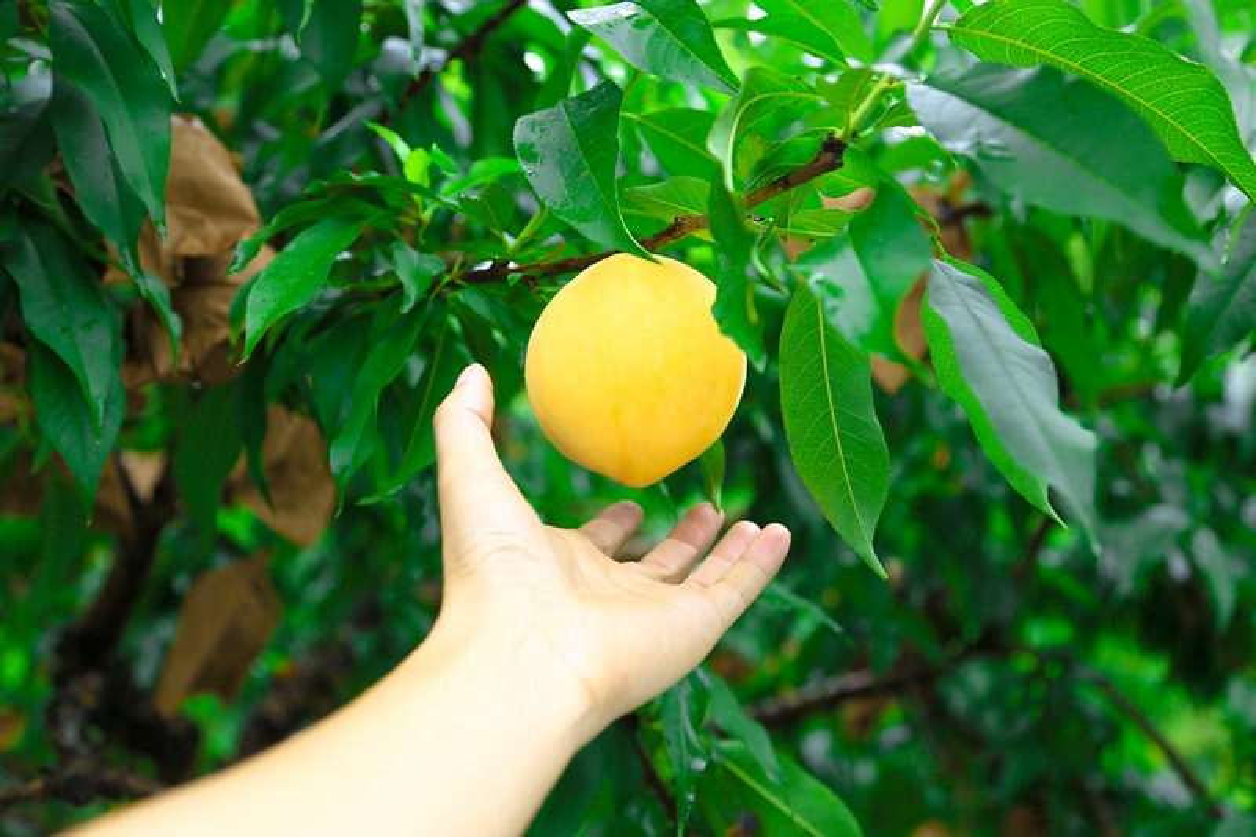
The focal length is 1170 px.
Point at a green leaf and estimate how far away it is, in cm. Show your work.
Pixel: (1062, 149)
Edge pixels: (920, 84), (1212, 256)
Apparent size = √((1212 − 920)² + (256 − 84)²) = 339 px
True size ≈ 9.4 cm
Depth = focal length × true size / apparent size = 1170 × 9.4 / 339 = 32.4 cm
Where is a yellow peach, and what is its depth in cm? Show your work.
Pixel: (633, 369)
Edge pixels: (628, 484), (638, 258)
Apparent size = √((638 − 628)² + (484 − 258)²) = 226 px
True size ≈ 8.0 cm
Depth = focal length × true size / apparent size = 1170 × 8.0 / 226 = 41.4 cm
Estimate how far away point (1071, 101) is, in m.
0.33
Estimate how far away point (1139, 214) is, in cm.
31.3
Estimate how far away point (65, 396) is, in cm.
53.0
